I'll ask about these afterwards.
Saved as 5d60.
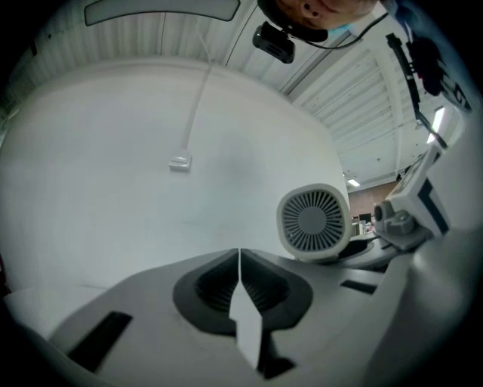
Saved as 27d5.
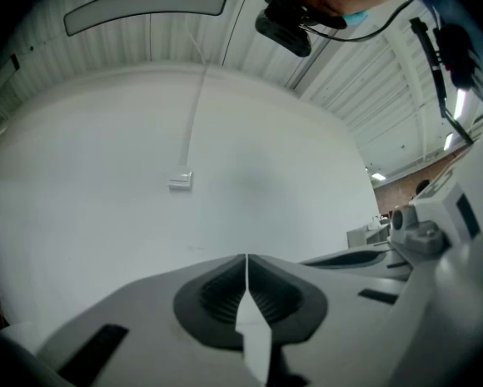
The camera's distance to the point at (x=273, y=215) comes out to 22.2 inches.
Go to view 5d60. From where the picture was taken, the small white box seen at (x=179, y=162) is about 16.5 inches away.
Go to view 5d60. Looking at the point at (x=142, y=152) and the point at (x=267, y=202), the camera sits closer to the point at (x=142, y=152).
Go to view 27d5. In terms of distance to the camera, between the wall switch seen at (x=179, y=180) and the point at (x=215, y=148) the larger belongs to the point at (x=215, y=148).
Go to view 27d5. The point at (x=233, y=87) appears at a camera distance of 32.1 inches.
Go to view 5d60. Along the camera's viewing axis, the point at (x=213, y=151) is 21.2 inches out.
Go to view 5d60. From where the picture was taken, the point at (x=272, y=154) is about 28.6 inches away.
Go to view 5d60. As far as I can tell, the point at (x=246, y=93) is 31.2 inches from the camera.
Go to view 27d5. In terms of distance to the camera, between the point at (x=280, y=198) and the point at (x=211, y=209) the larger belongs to the point at (x=280, y=198).
